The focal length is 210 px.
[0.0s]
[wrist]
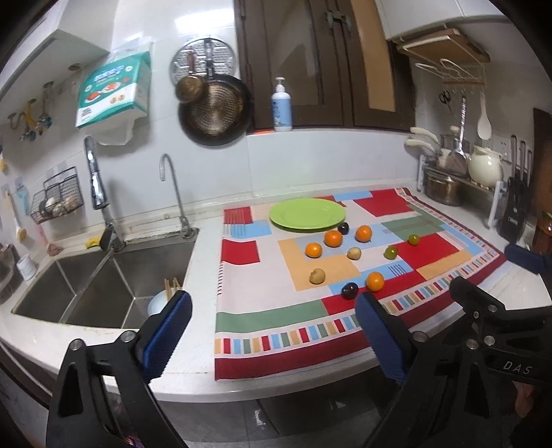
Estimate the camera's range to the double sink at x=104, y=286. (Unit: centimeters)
Approximately 48.4 centimeters.

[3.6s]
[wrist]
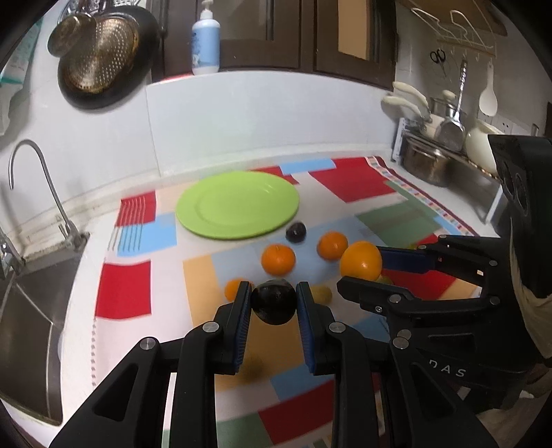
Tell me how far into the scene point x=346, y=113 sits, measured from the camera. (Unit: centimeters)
Approximately 48.5 centimeters.

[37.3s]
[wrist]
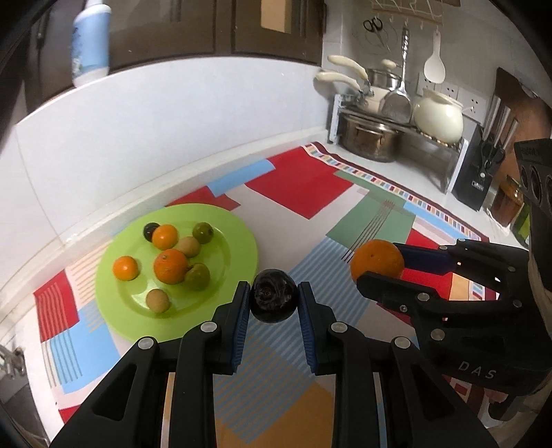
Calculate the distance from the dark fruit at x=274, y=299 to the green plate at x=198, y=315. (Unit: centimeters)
Approximately 11.8 centimeters.

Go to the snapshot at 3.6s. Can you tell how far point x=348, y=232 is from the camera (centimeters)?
Approximately 32.5 centimeters.

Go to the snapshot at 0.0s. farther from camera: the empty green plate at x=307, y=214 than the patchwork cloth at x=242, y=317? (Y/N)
Y.

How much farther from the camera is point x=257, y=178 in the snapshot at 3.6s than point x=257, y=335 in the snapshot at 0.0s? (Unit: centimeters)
15.9 centimeters.

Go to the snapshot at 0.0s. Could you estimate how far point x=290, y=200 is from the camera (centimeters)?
Approximately 68.7 centimeters.

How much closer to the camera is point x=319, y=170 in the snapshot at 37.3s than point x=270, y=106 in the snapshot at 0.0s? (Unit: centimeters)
16.8 centimeters.

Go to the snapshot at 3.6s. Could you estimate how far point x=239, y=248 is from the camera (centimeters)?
Approximately 29.3 centimeters.

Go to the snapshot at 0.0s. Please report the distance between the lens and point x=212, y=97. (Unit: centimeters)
Approximately 48.6 centimeters.

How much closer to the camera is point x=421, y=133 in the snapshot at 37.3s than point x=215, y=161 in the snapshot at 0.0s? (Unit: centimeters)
20.6 centimeters.

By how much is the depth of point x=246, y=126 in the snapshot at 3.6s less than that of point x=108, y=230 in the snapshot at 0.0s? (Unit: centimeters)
6.6 centimeters.

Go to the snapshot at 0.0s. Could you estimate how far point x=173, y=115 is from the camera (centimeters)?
Approximately 52.2 centimeters.

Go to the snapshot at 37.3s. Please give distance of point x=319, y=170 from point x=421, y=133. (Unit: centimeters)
Approximately 31.3 centimeters.

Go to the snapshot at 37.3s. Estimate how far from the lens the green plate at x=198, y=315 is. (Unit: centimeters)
Approximately 18.8 centimeters.

